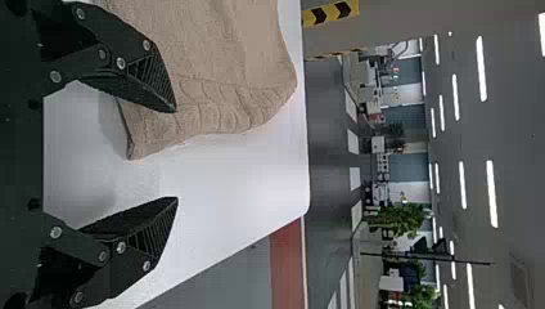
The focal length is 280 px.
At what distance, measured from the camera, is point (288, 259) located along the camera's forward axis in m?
2.893

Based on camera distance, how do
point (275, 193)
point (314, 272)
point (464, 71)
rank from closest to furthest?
point (275, 193) < point (314, 272) < point (464, 71)

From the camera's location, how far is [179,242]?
0.266 m

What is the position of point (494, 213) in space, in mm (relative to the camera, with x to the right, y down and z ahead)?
(4076, 1118, 5180)

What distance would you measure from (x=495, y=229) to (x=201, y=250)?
6630 mm

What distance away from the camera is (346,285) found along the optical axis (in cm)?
522.7

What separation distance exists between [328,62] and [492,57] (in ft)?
9.443

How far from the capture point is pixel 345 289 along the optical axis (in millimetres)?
5109

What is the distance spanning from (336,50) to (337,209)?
3.073 meters

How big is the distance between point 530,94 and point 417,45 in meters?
9.105

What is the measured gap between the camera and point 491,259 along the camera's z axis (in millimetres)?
5518

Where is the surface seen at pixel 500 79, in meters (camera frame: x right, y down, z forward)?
(3.751, -1.241, 4.631)

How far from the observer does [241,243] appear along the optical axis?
35.9 cm

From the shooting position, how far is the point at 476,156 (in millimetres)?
6177

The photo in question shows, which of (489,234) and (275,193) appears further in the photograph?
(489,234)

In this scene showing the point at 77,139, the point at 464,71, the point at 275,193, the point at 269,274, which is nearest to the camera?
the point at 77,139

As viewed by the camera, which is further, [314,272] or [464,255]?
[464,255]

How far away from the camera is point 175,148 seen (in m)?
0.268

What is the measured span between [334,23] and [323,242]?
294.1cm

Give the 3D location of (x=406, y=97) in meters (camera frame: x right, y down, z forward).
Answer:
(5.731, -2.469, 12.241)

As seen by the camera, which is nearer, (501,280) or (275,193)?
(275,193)

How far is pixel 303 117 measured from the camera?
0.599m

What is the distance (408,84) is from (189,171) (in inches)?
531.76
